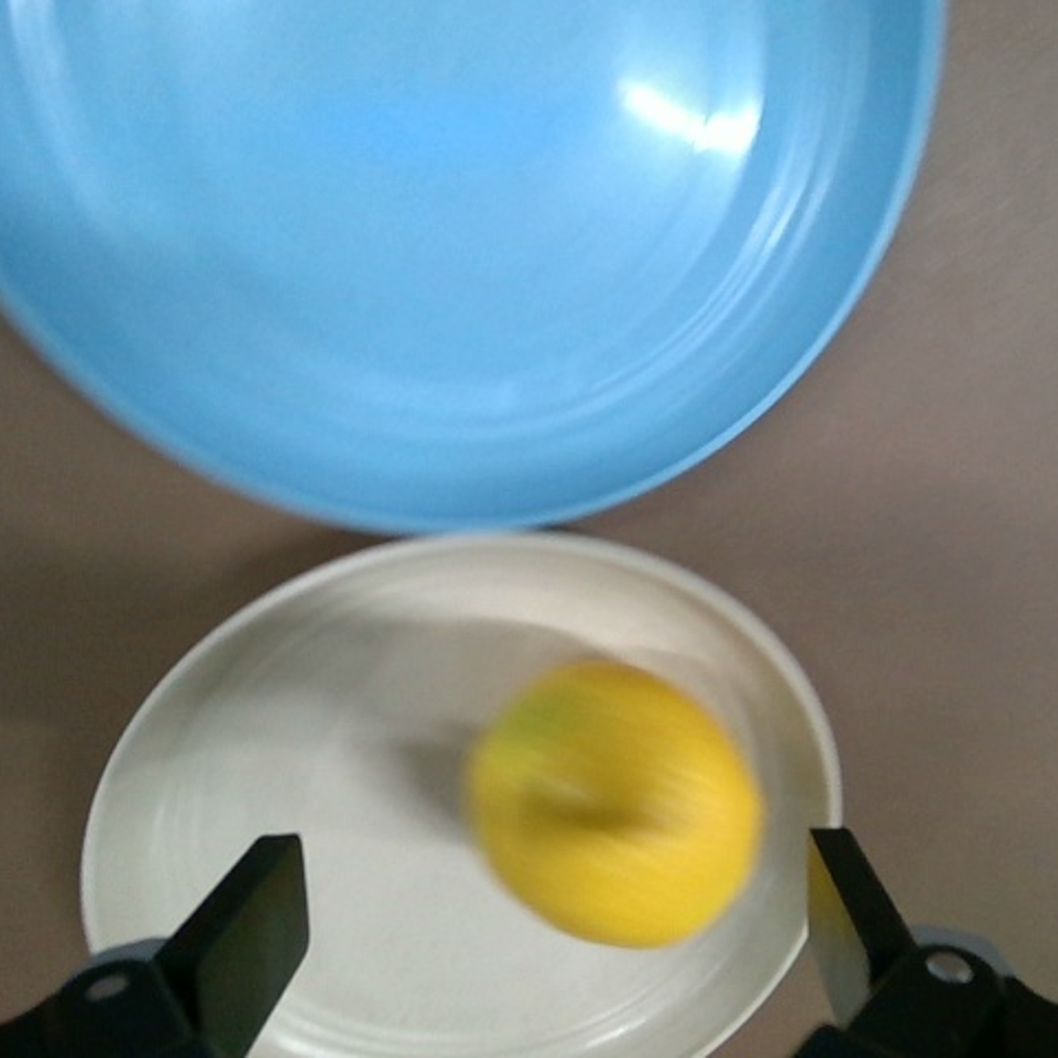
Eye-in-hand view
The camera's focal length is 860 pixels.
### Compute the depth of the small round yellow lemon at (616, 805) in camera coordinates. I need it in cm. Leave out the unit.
20.9

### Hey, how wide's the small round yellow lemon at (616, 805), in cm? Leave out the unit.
7.9

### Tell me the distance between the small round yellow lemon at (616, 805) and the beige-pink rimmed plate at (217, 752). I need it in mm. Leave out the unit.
111

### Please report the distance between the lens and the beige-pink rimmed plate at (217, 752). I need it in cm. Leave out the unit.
23.1

